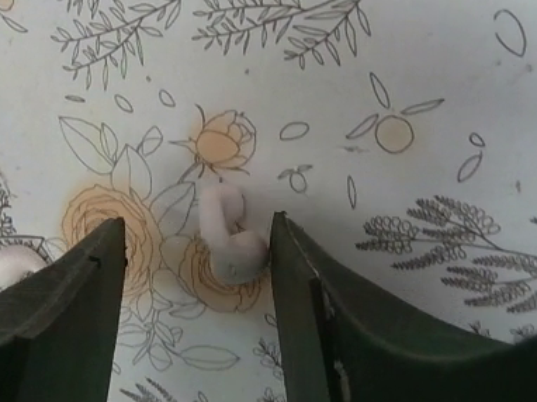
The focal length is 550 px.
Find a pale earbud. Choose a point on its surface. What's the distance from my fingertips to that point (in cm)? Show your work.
Where the fingertips would meet: pixel (197, 232), depth ≈ 14.9 cm
Pale earbud: pixel (238, 253), depth ≈ 15.4 cm
Ahead = object depth - fingertip depth = 15.4 - 14.9 = 0.5 cm
Right of the fingertips ≈ 1.1 cm
Down from the fingertips ≈ 0.7 cm
Distance = √(ahead² + right² + down²) = √(0.5² + 1.1² + 0.7²) = 1.4 cm
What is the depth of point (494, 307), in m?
0.133
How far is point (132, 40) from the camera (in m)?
0.165
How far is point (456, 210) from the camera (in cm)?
13.3
